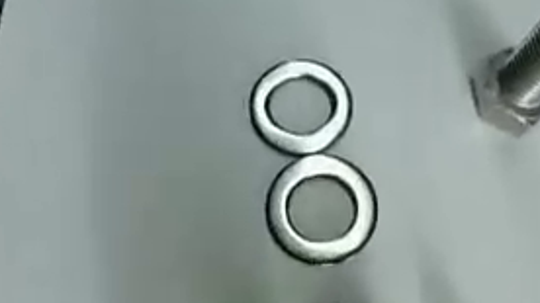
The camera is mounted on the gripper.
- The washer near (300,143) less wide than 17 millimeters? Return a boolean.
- false
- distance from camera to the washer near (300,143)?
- 138 millimeters
